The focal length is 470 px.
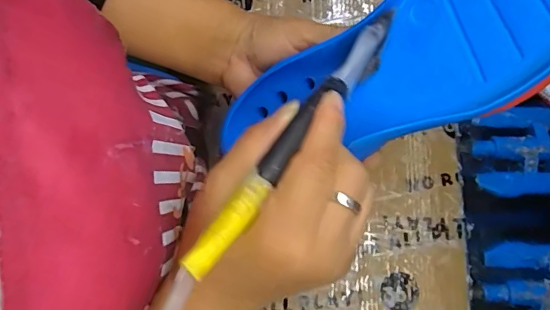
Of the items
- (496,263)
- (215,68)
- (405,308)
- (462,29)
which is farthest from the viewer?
(496,263)

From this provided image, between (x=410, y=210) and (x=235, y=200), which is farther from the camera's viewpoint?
(x=410, y=210)

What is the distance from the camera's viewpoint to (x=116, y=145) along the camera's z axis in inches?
8.65

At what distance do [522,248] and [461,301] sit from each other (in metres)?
0.10

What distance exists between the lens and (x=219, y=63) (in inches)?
13.24

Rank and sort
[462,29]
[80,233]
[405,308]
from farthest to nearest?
[405,308] → [462,29] → [80,233]

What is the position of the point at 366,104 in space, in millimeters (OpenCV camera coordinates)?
(54, -30, 276)

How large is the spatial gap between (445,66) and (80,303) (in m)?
0.22

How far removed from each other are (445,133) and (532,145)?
0.10 m

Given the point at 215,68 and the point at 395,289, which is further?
the point at 395,289

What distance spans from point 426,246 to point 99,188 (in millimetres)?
307

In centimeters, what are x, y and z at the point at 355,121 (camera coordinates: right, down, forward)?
(4.7, -1.9, 27.4)

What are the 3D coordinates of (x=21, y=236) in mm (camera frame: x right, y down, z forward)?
(-94, 30, 177)

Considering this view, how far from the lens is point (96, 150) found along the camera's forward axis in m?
0.21

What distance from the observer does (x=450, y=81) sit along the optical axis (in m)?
0.26

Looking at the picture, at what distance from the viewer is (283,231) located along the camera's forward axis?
19.4 cm

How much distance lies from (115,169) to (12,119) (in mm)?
49

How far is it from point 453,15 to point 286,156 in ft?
0.43

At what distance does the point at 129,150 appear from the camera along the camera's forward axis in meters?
0.23

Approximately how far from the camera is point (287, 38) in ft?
1.00

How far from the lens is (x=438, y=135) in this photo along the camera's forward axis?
1.425 ft

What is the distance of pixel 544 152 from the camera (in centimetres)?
47.4

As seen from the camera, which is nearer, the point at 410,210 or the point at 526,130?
the point at 410,210
